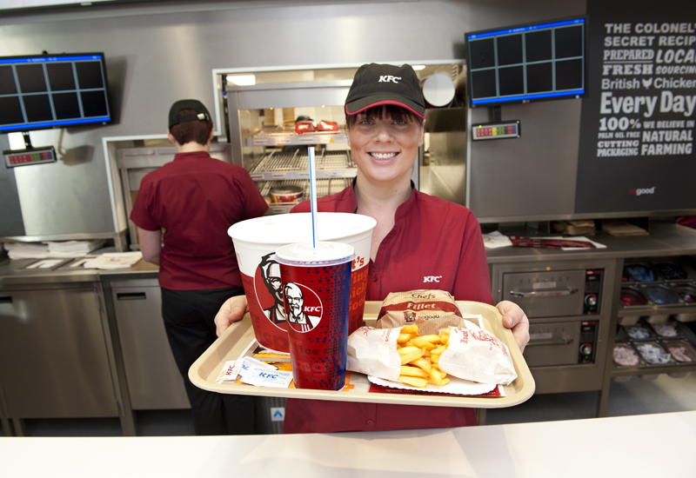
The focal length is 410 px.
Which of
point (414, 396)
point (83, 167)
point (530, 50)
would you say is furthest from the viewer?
point (83, 167)

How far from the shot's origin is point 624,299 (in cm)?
266

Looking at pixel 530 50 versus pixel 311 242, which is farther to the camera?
pixel 530 50

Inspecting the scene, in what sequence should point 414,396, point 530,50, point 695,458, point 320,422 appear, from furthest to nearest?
point 530,50, point 320,422, point 695,458, point 414,396

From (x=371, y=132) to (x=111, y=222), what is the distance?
8.28ft

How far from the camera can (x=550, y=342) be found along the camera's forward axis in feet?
8.59

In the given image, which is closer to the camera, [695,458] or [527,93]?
[695,458]

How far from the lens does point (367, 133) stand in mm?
1191

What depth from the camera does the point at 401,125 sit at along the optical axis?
118 centimetres

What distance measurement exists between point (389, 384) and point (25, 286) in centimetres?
275

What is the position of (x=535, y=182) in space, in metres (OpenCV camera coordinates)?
(1.31, -0.40, 2.87)

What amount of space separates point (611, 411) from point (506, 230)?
1396 mm

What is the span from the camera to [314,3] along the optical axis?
2.77 metres

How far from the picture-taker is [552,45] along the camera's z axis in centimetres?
245

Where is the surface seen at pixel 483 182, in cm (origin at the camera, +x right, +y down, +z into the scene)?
(95, -40, 288)

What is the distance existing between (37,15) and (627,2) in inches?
157

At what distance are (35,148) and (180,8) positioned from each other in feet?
4.50

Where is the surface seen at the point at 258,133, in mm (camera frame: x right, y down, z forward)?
(-636, -754, 2926)

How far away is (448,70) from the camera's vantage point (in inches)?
121

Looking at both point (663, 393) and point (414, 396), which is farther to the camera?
point (663, 393)

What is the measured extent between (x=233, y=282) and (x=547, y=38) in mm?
2321

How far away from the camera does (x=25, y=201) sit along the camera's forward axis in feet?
9.70

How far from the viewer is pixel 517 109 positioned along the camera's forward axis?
9.14ft
